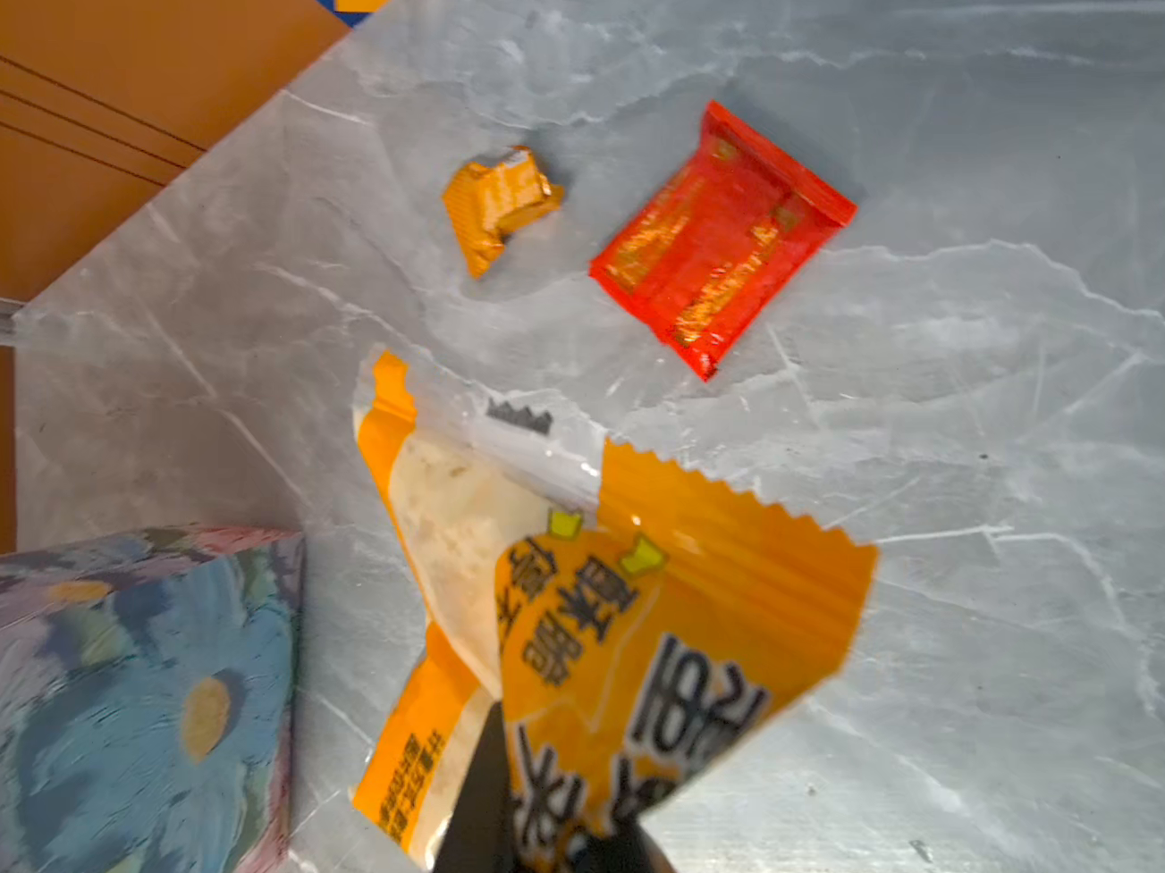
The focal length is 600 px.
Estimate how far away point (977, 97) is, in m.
0.250
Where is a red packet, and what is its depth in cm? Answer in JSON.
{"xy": [743, 215], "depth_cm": 27.7}
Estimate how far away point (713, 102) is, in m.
0.292
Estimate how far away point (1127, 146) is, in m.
0.224
